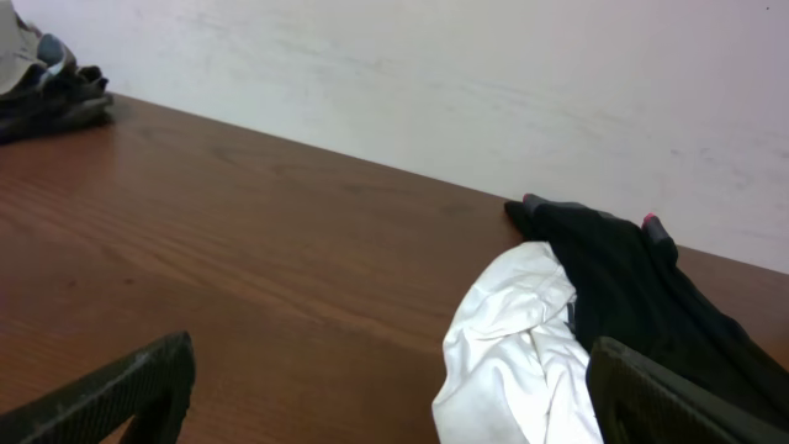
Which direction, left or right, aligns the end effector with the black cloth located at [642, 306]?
Right, judging by the image.
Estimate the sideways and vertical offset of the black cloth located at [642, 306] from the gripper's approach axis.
You'd move 23.9 cm to the right and 16.1 cm down.
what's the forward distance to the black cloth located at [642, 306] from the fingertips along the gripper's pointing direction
Something like 24.1 cm.
